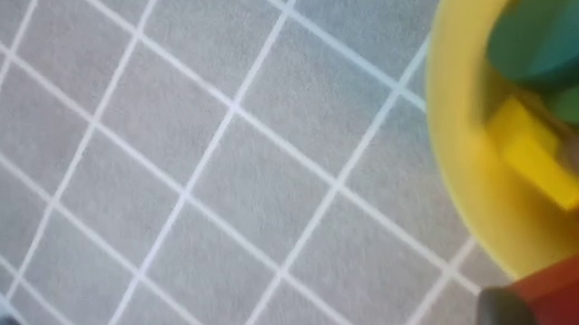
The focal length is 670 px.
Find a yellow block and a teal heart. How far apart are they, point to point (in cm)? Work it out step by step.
Yellow block: at (528, 144), depth ≈ 17.1 cm
Teal heart: at (562, 32), depth ≈ 16.8 cm
Offset across the image ≈ 2.8 cm
Depth offset = 17.1 - 16.8 = 0.3 cm
Total distance = sqrt(offset across the image^2 + depth offset^2) = sqrt(2.8^2 + 0.3^2) = 2.8 cm
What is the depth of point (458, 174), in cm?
17.3
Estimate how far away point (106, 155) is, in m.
0.268
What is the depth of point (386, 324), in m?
0.232
